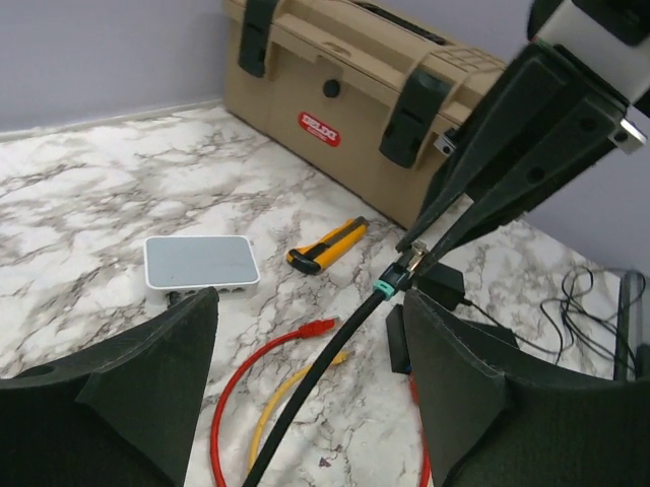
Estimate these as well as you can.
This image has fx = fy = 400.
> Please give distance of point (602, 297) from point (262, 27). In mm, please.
Approximately 632 mm.
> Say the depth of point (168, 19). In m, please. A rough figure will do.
Approximately 0.56 m.
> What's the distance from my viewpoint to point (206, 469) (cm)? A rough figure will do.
Approximately 27 cm.
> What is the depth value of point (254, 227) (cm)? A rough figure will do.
Approximately 48 cm.
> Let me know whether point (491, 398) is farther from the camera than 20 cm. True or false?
False.
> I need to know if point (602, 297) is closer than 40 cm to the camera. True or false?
False.
